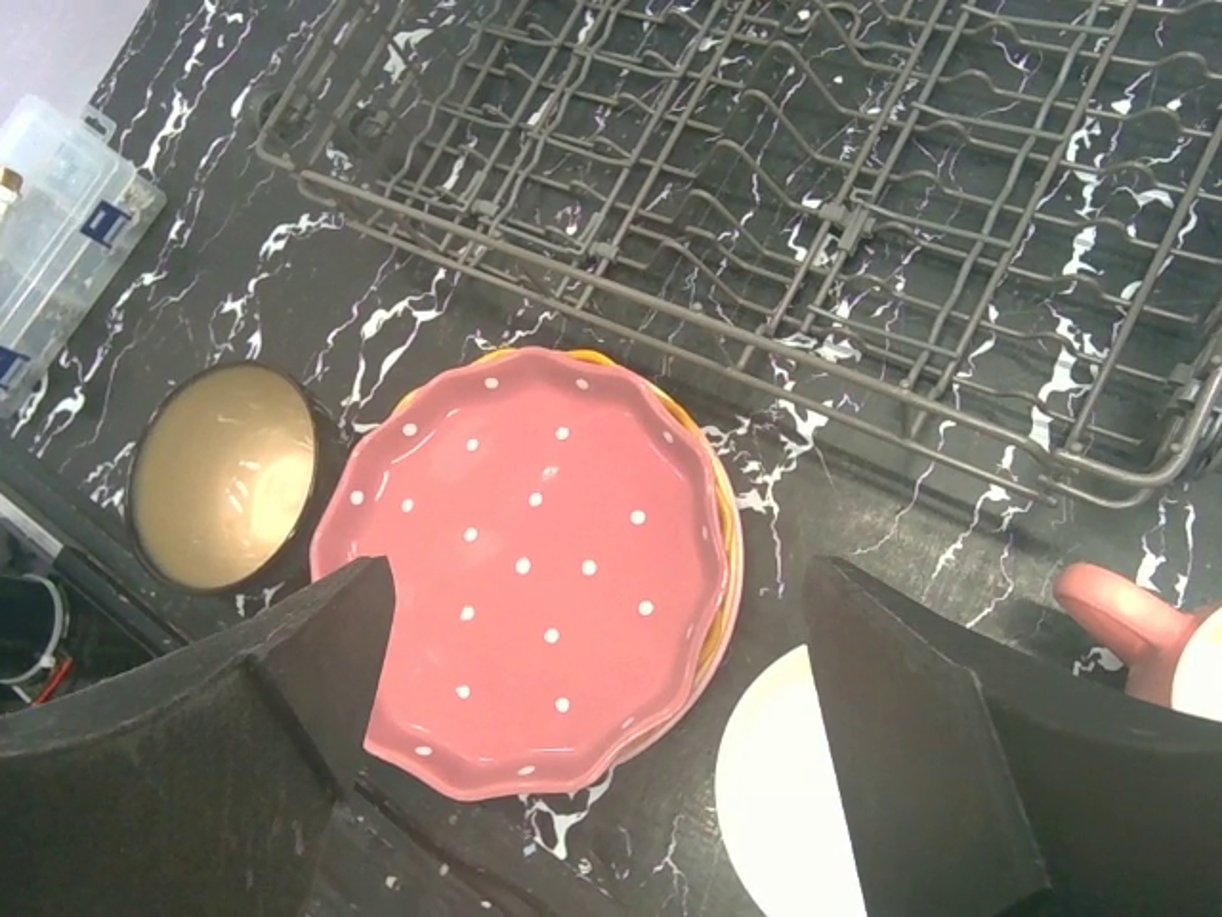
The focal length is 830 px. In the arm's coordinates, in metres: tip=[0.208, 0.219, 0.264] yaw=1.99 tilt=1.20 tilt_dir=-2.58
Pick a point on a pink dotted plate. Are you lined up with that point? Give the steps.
Pink dotted plate: pixel (529, 488)
Spot straight below the gripper: (779, 661)
Error right in the picture ≈ -0.101 m
Error up in the picture ≈ 0.078 m
Picture right, in the arm's axes = (cos(yaw), sin(yaw)) = (cos(1.99), sin(1.99)) = (-0.407, 0.913)
Picture up, in the arm's axes = (-sin(yaw), cos(yaw)) = (-0.913, -0.407)
Move = error right × picture right + error up × picture up = -0.101 × (-0.407, 0.913) + 0.078 × (-0.913, -0.407) = (-0.030, -0.124) m
Target = tip + move = (0.208, 0.219) + (-0.030, -0.124) = (0.178, 0.095) m
Length of the move = √((-0.030)² + (-0.124)²) = 0.128 m
Lined up (within 0.02 m)? 0.128 ≥ 0.02, so no
